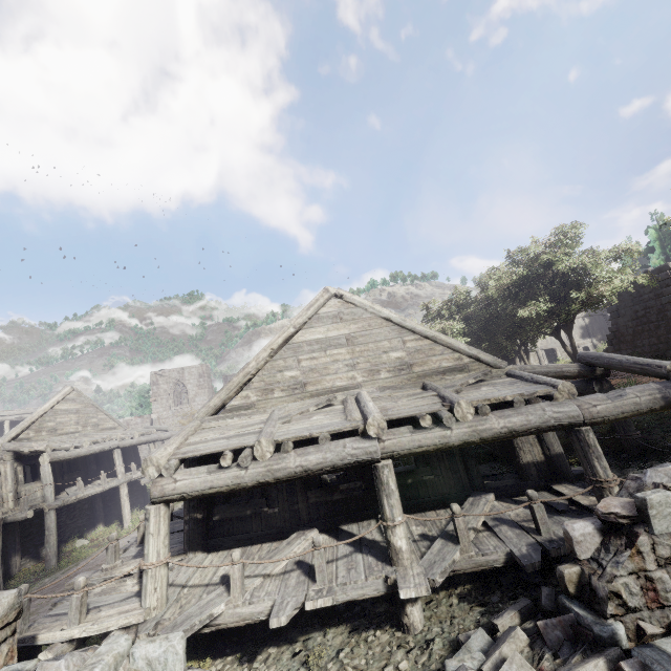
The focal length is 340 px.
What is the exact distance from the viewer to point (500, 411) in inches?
274

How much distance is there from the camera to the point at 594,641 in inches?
159

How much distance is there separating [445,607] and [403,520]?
172cm

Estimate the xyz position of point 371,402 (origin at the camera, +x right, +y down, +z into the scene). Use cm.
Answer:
(83, 152, 768)

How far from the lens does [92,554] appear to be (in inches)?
614

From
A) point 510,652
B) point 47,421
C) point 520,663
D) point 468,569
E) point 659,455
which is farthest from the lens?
point 47,421

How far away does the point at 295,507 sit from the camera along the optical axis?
27.4 ft

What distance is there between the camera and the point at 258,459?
665 cm

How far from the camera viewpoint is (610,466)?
28.3 feet

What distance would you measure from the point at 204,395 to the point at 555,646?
37.3 m

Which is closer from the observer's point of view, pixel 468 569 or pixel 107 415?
pixel 468 569

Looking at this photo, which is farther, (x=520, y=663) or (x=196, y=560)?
(x=196, y=560)

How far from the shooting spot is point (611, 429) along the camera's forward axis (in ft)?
35.0

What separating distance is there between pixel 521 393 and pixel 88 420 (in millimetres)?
25525

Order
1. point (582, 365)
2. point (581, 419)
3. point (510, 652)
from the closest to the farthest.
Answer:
point (510, 652)
point (581, 419)
point (582, 365)

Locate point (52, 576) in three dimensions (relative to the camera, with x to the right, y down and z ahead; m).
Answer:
(-11.53, 9.82, 13.70)

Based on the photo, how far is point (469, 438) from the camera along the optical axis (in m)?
6.67

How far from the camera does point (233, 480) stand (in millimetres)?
6504

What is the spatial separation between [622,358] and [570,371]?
49.3 inches

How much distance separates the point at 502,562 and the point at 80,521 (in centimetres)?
2294

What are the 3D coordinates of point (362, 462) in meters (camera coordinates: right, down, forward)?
(0.52, 2.46, 6.47)

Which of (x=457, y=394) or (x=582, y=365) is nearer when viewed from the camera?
(x=457, y=394)

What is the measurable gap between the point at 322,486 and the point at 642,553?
6.05 meters
